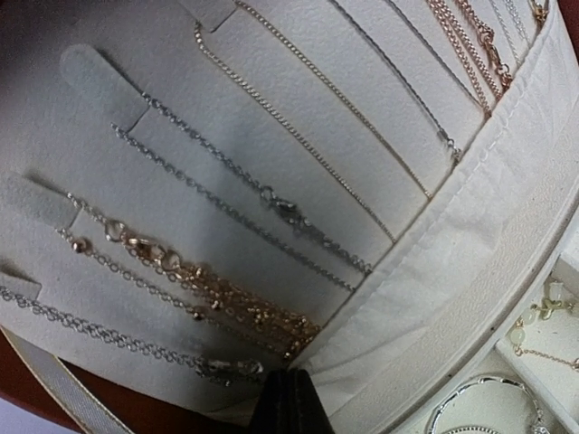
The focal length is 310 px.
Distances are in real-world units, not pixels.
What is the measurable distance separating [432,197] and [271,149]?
56 millimetres

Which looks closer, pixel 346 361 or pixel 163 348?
pixel 163 348

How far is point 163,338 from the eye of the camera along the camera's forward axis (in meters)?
0.079

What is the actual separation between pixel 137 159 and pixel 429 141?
0.267 ft

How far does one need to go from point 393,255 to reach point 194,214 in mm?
61

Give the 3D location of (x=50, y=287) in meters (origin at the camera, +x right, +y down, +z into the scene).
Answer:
(-0.060, 0.018, 0.064)

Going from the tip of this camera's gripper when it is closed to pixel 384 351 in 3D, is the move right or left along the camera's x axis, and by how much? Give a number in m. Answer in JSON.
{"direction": "right", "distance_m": 0.036}

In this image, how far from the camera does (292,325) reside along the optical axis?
0.090 meters

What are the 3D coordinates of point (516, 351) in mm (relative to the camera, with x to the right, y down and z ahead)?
(122, 69, 119)

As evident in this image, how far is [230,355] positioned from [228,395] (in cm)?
1.8

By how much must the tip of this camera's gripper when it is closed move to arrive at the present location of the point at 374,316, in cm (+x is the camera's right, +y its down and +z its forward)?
(2.9, -2.1, 0.5)

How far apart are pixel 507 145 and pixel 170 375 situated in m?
0.144

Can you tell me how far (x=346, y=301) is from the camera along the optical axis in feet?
0.305

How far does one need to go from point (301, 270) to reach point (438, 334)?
0.070m

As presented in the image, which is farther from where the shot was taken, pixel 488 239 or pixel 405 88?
pixel 488 239

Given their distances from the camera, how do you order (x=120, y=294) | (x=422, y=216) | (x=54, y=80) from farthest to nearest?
(x=422, y=216) → (x=120, y=294) → (x=54, y=80)

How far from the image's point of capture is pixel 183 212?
7.1 centimetres

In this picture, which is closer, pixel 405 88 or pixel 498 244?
pixel 405 88

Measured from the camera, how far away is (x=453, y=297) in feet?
0.353

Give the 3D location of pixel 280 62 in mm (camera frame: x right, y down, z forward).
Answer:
(0, -37, 67)

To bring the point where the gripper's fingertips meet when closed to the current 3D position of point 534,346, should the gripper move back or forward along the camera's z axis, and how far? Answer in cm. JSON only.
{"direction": "forward", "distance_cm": 2.2}

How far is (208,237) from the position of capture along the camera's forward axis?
7.4cm

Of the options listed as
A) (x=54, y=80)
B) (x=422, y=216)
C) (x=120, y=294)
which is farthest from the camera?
(x=422, y=216)

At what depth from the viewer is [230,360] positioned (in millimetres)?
87

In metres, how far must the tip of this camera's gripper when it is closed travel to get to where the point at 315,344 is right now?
0.016

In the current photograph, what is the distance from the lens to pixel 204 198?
0.071 metres

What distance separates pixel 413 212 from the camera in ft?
0.301
